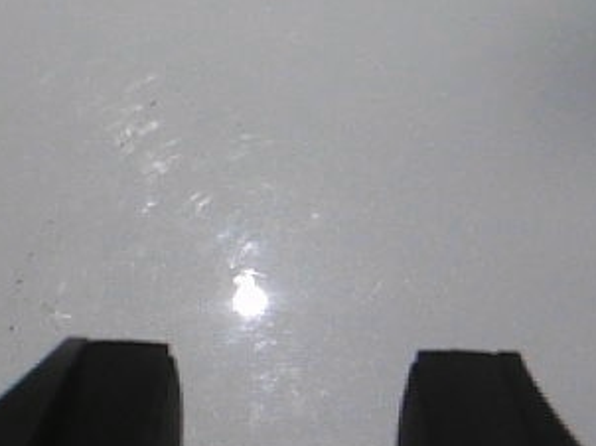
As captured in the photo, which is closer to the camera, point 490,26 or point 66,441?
point 66,441

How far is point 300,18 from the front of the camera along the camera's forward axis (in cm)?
44.5

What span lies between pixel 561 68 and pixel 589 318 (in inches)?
4.65

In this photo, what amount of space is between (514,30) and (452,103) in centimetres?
4.9

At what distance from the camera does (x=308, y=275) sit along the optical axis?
0.367 metres

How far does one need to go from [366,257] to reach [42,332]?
0.126 meters

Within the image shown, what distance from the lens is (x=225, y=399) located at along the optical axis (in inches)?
13.52

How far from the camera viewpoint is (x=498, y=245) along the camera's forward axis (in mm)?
364

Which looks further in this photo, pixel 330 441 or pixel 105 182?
pixel 105 182

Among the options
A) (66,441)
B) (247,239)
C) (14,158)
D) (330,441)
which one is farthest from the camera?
(14,158)

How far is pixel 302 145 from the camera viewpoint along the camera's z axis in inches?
15.84

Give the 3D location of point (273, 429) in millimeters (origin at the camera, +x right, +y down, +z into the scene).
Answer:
(-8, 71, 335)

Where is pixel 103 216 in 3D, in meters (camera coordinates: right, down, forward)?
(-0.079, -0.003, 0.395)

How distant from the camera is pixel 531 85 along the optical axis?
1.325 feet

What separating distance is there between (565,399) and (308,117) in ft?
0.518

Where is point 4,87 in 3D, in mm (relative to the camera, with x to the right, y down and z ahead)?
(-135, -62, 444)

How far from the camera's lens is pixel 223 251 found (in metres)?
0.378

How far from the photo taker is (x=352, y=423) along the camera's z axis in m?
0.333

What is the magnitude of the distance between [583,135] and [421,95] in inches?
2.68

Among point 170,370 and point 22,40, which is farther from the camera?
point 22,40

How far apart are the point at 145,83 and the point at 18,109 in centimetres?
5.8

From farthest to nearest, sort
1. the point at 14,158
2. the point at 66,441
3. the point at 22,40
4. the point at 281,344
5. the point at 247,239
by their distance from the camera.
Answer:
the point at 22,40
the point at 14,158
the point at 247,239
the point at 281,344
the point at 66,441

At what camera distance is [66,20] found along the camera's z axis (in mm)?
464
